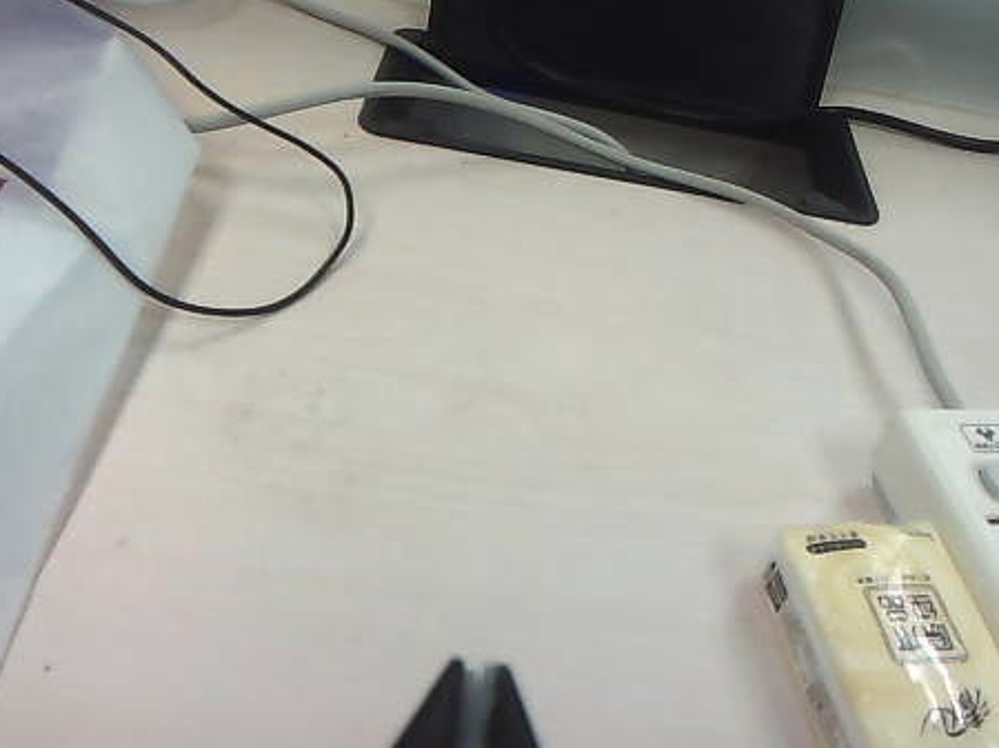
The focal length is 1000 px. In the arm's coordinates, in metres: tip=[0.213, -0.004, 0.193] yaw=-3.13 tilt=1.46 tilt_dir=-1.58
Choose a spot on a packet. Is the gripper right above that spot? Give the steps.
Packet: at (895, 649)
Going straight down, the gripper lands: below the picture
Gap right in the picture ≈ 0.120 m
Gap up in the picture ≈ 0.114 m
Picture right, in the arm's axes = (cos(yaw), sin(yaw)) = (cos(-3.13), sin(-3.13)) = (-1.000, -0.012)
Picture up, in the arm's axes = (-sin(yaw), cos(yaw)) = (0.012, -1.000)
Move = gap right * picture right + gap up * picture up = 0.120 * (-1.000, -0.012) + 0.114 * (0.012, -1.000) = (-0.119, -0.115) m
New position = tip + move = (0.213, -0.004) + (-0.119, -0.115) = (0.094, -0.119) m
Distance to move = sqrt((-0.119)^2 + (-0.115)^2) = 0.165 m
Lined up (within 0.02 m)? 0.165 >= 0.02, so no
